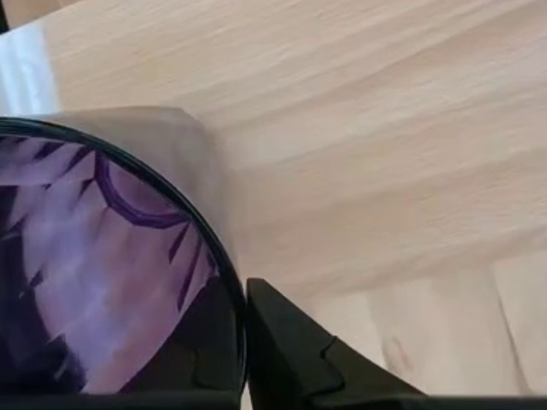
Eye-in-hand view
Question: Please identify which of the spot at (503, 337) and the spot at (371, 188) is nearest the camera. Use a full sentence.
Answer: The nearer to the camera, of the spot at (503, 337) and the spot at (371, 188), is the spot at (371, 188).

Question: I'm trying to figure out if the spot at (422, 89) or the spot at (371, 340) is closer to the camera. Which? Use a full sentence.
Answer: Depth-wise, of the spot at (422, 89) and the spot at (371, 340), the nearer is the spot at (422, 89).

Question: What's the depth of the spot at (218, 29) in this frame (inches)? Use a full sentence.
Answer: In camera coordinates, the spot at (218, 29) has a depth of 10.1 in.

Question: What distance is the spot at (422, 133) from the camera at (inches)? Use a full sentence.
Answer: Measured from the camera, the spot at (422, 133) is 9.6 in away.

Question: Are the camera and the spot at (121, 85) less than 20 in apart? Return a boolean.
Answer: True

